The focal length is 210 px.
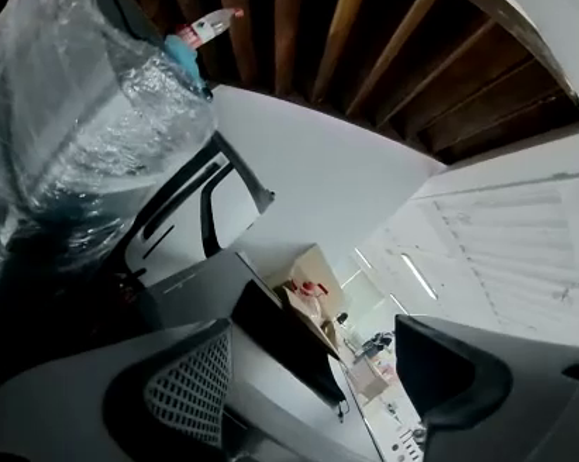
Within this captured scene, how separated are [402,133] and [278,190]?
3.556 ft

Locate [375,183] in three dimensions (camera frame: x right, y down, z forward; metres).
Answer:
(0.673, -0.371, 1.559)

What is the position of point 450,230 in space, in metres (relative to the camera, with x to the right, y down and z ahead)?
(1.962, 0.020, 2.182)

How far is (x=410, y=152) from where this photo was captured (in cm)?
151.1

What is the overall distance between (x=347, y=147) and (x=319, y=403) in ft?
5.164

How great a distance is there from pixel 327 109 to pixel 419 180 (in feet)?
3.163

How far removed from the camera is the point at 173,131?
431 mm

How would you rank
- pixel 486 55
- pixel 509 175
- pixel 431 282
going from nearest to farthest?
pixel 486 55
pixel 509 175
pixel 431 282

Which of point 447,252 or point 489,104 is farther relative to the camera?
point 447,252

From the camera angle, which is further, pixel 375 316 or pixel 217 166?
pixel 375 316

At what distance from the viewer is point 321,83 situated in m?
1.205

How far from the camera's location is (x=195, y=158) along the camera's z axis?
0.982 metres

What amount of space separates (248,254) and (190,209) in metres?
0.667

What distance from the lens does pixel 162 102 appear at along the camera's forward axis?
0.344m

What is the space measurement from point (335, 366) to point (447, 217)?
230.8 centimetres

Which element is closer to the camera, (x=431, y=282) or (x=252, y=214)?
(x=252, y=214)

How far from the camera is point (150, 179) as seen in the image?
0.502 meters

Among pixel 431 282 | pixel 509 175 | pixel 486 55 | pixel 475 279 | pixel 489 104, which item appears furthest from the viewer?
pixel 431 282

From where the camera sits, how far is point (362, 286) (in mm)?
5699

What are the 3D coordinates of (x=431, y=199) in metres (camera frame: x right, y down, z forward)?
(1.466, -0.316, 1.891)

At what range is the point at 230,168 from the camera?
1025 millimetres

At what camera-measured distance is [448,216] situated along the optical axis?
203.7 cm

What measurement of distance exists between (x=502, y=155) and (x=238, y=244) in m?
1.910
